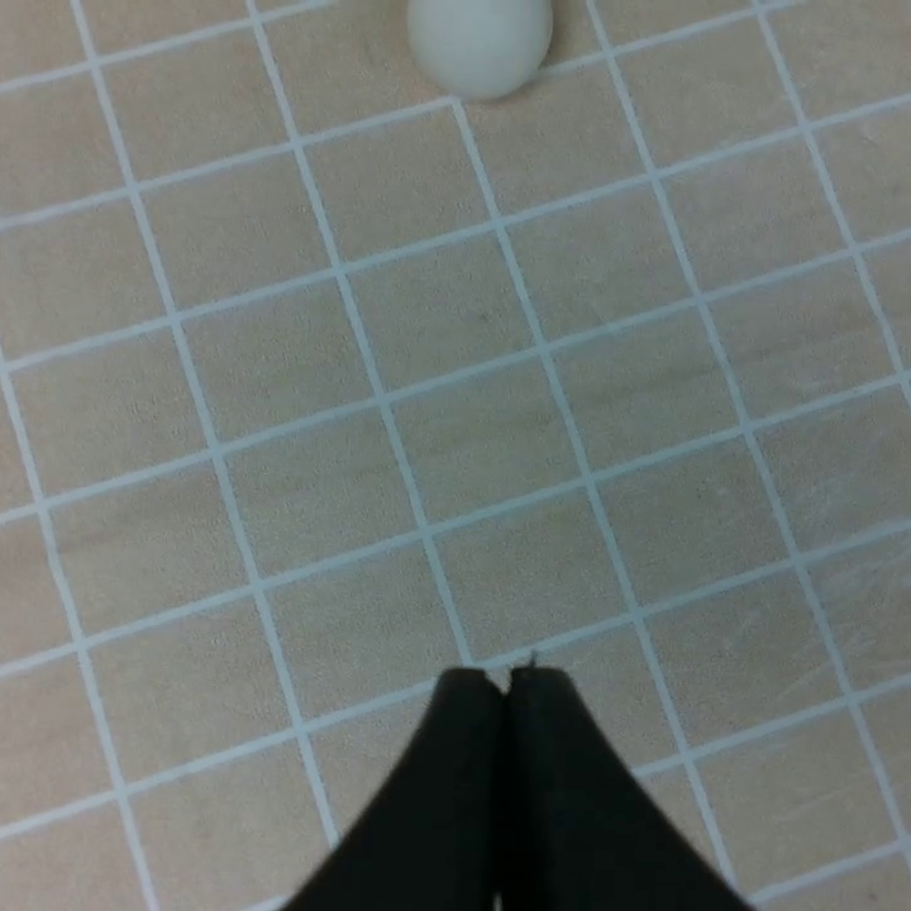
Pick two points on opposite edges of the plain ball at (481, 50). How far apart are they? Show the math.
Actual span ≈ 3.7 cm
Opposite edges: (413, 50), (547, 50)
Apparent span = 547 − 413 = 134 px
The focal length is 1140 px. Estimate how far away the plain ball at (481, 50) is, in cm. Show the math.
Distance from the camera = focal length × actual span / apparent span = 1140 × 3.7 / 134 = 31.5 cm
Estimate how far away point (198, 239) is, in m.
0.320
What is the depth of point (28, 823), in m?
0.292
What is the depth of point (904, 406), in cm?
32.5
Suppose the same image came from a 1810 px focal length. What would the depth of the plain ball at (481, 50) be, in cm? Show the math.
Distance from the camera = focal length × actual span / apparent span = 1810 × 3.7 / 134 = 50.0 cm
